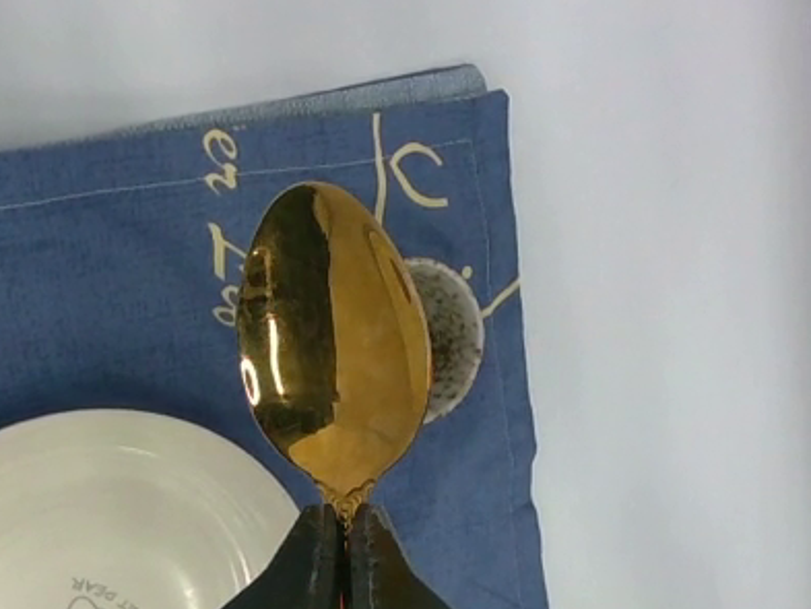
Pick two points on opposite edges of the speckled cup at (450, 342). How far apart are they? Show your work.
Physical span ≈ 6.4 cm
Edges: (440, 263), (458, 404)
Apparent span = √((458 - 440)² + (404 - 263)²) = 142 px
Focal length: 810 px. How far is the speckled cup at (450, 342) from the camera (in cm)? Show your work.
Depth = focal length × physical span / apparent span = 810 × 6.4 / 142 = 36.5 cm
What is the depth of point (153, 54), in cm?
31.4
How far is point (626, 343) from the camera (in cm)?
46.9
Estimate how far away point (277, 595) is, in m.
0.10
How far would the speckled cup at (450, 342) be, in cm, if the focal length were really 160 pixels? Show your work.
Depth = focal length × physical span / apparent span = 160 × 6.4 / 142 = 7.2 cm
